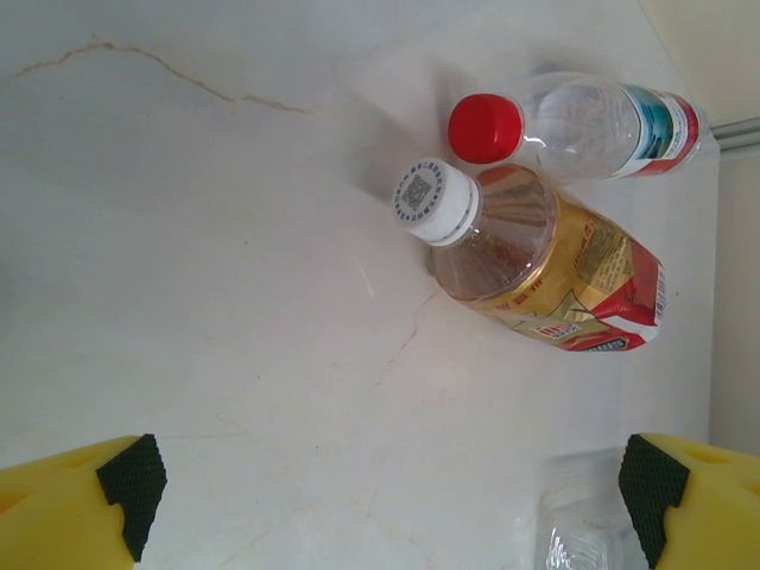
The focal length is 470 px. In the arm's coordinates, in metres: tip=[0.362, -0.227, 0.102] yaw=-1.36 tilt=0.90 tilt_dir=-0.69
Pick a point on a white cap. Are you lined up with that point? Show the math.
White cap: at (436, 200)
Where the gripper would land if lowered straight down: (208, 403)
Gap right in the image ≈ 0.063 m
Gap up in the image ≈ 0.069 m
Image right, in the arm's axes = (cos(yaw), sin(yaw)) = (cos(-1.36), sin(-1.36)) = (0.209, -0.978)
Image up, in the arm's axes = (-sin(yaw), cos(yaw)) = (0.978, 0.209)
Move = gap right × image right + gap up × image up = 0.063 × (0.209, -0.978) + 0.069 × (0.978, 0.209) = (0.081, -0.047) m
Goal = tip + move = (0.362, -0.227) + (0.081, -0.047) = (0.443, -0.274) m
Distance to move = √(0.081² + (-0.047)²) = 0.094 m
Lined up (within 0.02 m)? 0.094 ≥ 0.02, so no
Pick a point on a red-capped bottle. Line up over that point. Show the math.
Red-capped bottle: at (588, 120)
Where the gripper would land if lowered straight down: (208, 403)
Gap right in the image ≈ 0.168 m
Gap up in the image ≈ 0.124 m
Image right, in the arm's axes = (cos(yaw), sin(yaw)) = (cos(-1.36), sin(-1.36)) = (0.209, -0.978)
Image up, in the arm's axes = (-sin(yaw), cos(yaw)) = (0.978, 0.209)
Move = gap right × image right + gap up × image up = 0.168 × (0.209, -0.978) + 0.124 × (0.978, 0.209) = (0.156, -0.138) m
Goal = tip + move = (0.362, -0.227) + (0.156, -0.138) = (0.518, -0.365) m
Distance to move = √(0.156² + (-0.138)²) = 0.208 m
Lined up already (within 0.02 m)? 0.208 ≥ 0.02, so no
